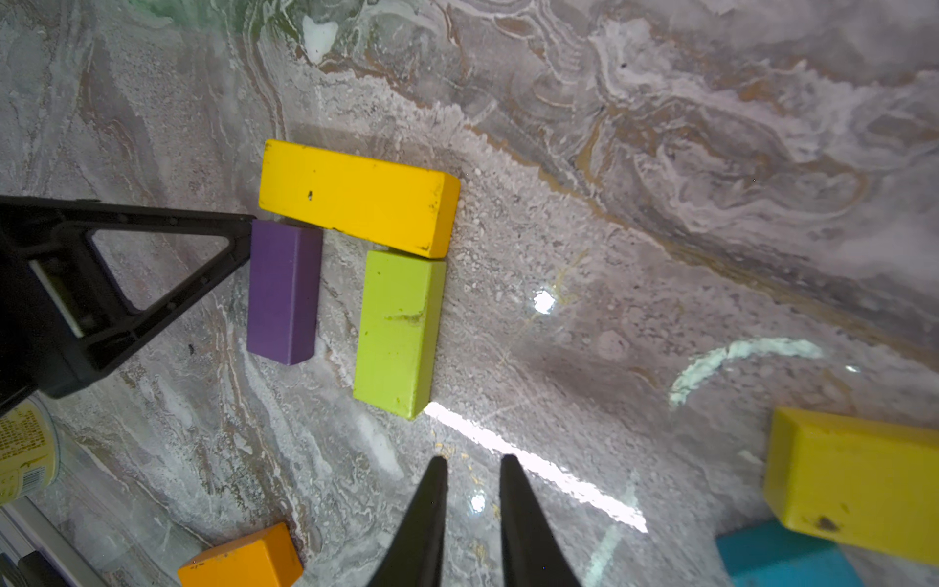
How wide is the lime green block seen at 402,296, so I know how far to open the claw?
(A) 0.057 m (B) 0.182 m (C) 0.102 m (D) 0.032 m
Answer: (D) 0.032 m
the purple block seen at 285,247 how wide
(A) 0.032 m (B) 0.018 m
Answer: (A) 0.032 m
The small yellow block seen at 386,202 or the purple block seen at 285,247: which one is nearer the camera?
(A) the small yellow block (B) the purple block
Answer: (A) the small yellow block
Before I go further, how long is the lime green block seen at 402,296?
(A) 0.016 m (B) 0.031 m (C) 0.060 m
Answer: (C) 0.060 m
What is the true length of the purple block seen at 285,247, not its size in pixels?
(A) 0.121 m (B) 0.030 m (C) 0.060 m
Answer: (C) 0.060 m
